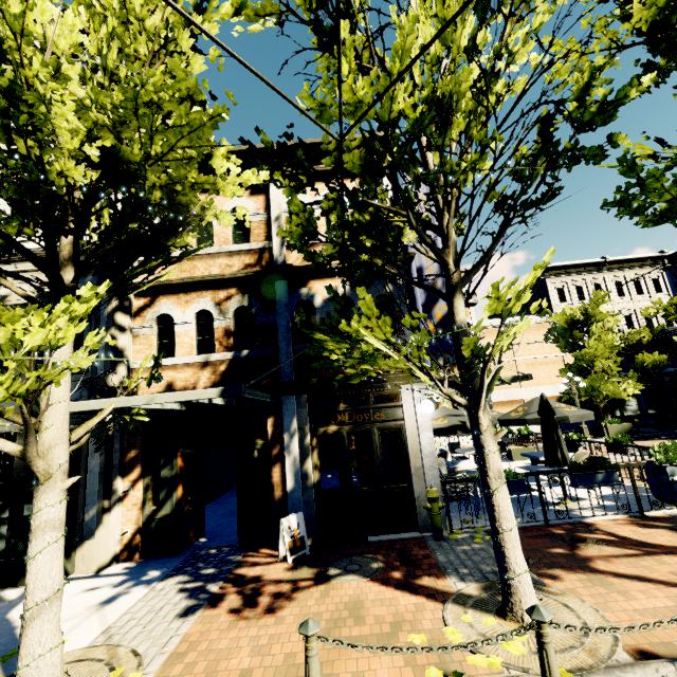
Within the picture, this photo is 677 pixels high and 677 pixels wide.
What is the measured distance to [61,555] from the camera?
381 centimetres

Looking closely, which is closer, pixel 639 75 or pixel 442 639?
pixel 442 639

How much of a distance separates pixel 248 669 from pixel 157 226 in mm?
5509

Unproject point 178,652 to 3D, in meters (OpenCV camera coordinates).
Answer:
(-1.98, 3.88, 4.19)

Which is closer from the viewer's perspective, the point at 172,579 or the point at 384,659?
the point at 384,659

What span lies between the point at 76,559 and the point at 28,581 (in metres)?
4.32

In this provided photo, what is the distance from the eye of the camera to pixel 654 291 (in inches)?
1142

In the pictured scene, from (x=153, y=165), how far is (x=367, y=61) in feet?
14.6

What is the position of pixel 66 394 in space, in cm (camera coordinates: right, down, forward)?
(-341, 69, 423)

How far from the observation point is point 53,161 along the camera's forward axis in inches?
146

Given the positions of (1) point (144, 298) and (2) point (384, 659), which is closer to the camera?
(2) point (384, 659)

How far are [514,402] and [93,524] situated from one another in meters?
26.9

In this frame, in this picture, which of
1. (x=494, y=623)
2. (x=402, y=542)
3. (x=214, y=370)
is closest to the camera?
(x=494, y=623)

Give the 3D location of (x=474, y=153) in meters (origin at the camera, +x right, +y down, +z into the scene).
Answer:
(1.60, -2.17, 3.97)

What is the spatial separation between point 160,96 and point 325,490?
7461mm

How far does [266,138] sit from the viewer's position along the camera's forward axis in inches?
230

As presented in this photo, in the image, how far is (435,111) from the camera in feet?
11.6

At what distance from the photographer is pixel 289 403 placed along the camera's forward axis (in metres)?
7.73

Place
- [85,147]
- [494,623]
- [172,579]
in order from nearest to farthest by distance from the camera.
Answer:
[85,147] < [494,623] < [172,579]

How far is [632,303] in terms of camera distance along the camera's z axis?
94.3 ft

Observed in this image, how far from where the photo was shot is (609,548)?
578 cm

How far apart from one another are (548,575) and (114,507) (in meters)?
8.33

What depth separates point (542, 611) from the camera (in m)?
2.89
